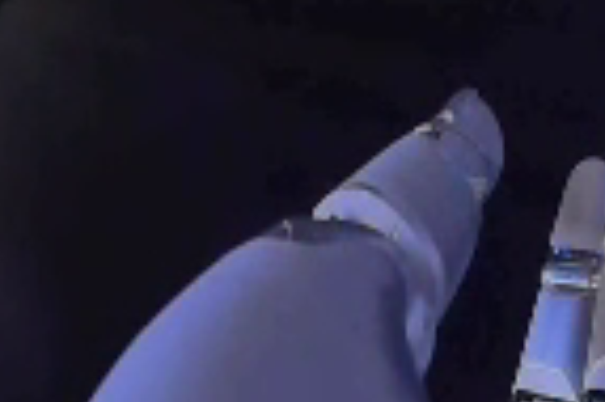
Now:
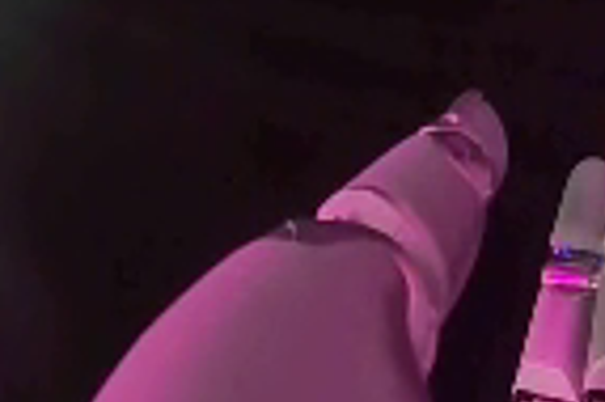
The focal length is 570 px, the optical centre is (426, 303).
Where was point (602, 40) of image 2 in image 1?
out of view
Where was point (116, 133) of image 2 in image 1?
[119, 154]
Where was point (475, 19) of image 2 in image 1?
[481, 54]
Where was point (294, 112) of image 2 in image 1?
[297, 142]
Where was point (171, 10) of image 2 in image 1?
[177, 32]
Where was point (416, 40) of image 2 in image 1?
[421, 73]
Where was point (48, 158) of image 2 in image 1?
[51, 176]
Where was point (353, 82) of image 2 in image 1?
[357, 114]
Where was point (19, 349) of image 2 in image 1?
[17, 366]
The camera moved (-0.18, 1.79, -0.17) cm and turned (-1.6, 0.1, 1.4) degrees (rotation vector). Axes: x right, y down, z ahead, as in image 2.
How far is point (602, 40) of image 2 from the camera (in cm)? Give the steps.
Match in image 1: out of view, so can't triangulate
Estimated depth ~ 73.1 cm
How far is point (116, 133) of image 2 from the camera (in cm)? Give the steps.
Match in image 1: (119, 154)
Lens distortion: too large to triangulate
Estimated depth ~ 83.9 cm
